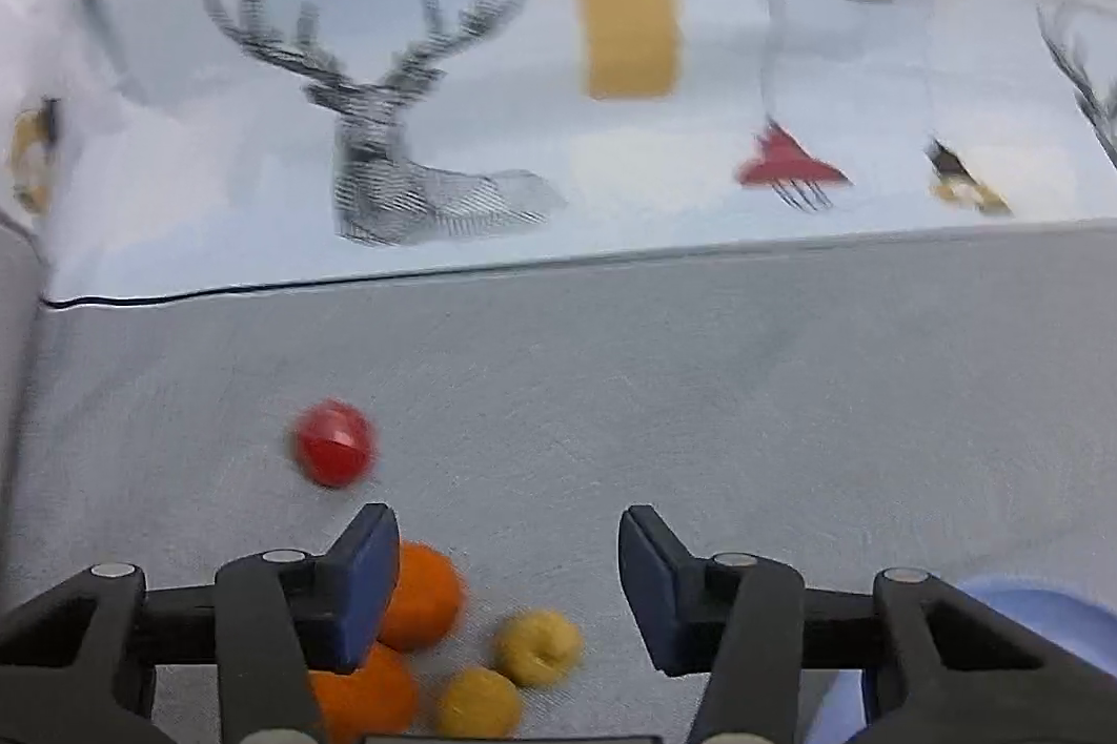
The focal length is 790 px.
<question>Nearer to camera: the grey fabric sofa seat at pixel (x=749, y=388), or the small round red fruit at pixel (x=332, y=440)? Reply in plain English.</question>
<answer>Comparing how far the grey fabric sofa seat at pixel (x=749, y=388) and the small round red fruit at pixel (x=332, y=440) are from the camera, the nearer is the small round red fruit.</answer>
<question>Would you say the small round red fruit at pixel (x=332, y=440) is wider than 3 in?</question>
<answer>No.</answer>
